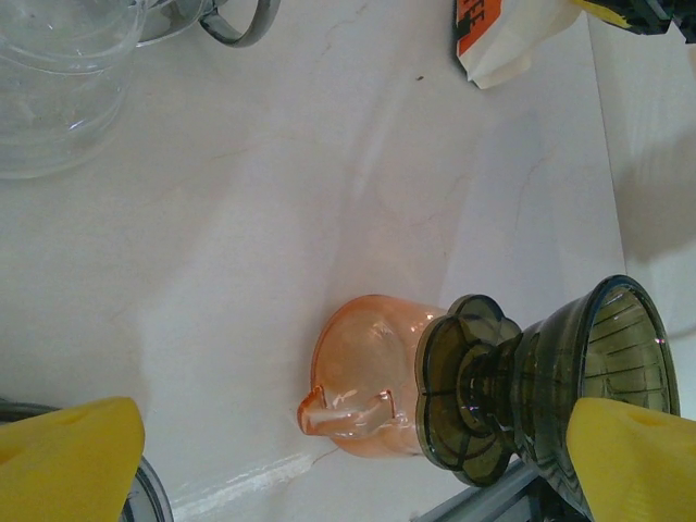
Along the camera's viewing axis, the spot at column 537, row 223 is 48 centimeters out.
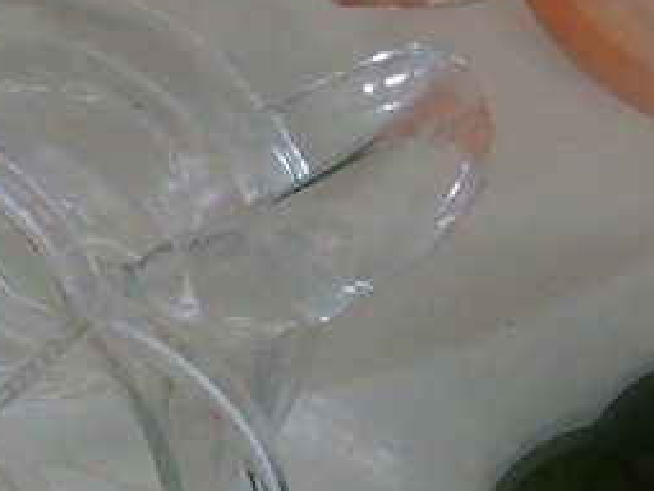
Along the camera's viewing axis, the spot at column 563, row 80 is 19 centimeters out.
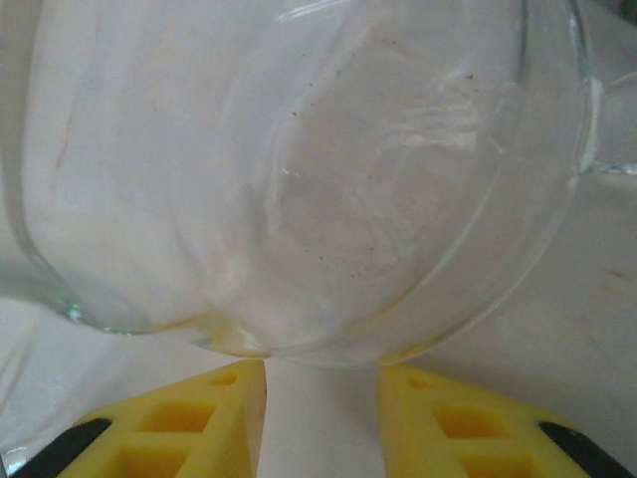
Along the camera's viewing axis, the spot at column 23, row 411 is 23 centimeters out.
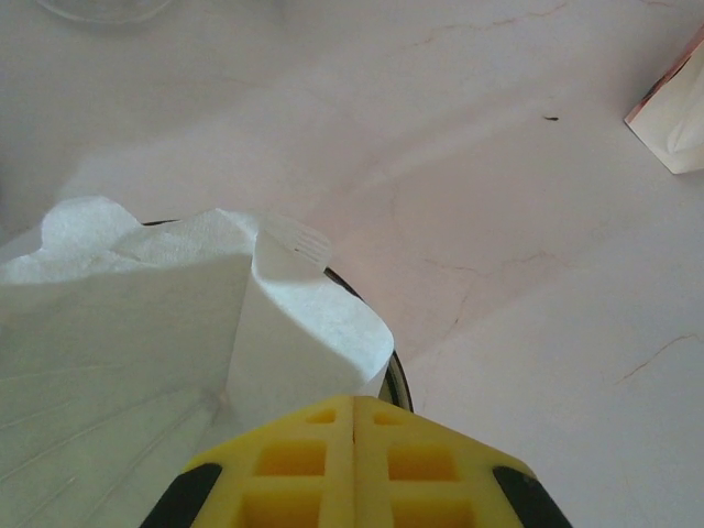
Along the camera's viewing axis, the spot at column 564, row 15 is 31 centimeters out.
